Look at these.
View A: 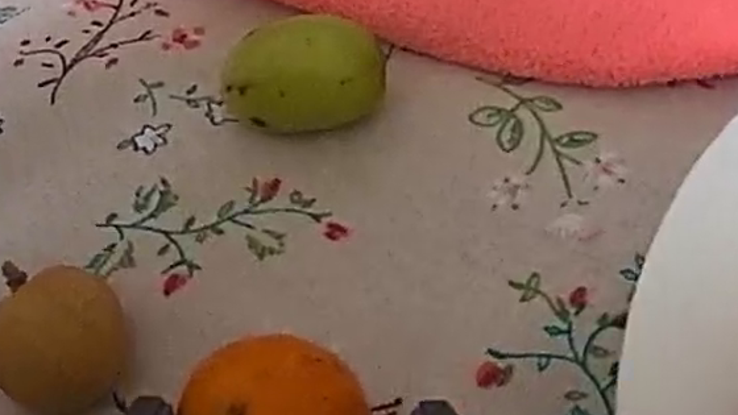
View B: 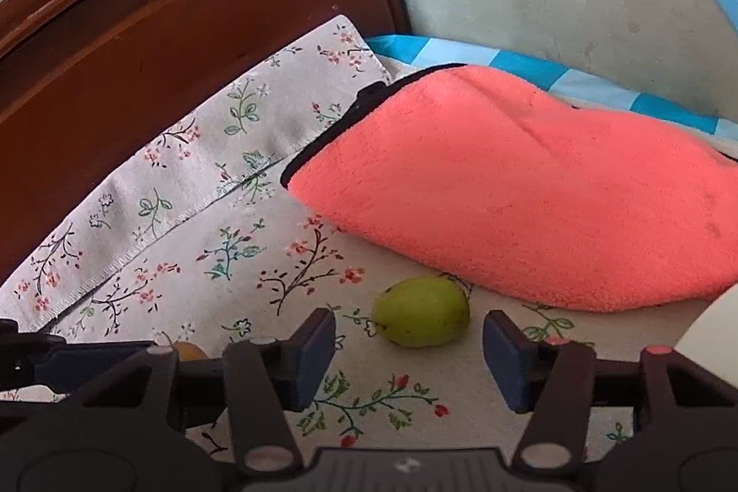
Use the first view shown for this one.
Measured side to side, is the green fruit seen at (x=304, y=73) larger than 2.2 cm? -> yes
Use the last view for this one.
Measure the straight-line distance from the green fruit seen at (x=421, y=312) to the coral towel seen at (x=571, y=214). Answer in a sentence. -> I'd say 7.0 cm.
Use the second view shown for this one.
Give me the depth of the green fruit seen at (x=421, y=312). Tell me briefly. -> Looks like 16.7 cm.
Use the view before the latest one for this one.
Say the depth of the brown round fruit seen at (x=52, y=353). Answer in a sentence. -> The brown round fruit seen at (x=52, y=353) sits about 17.8 cm away.
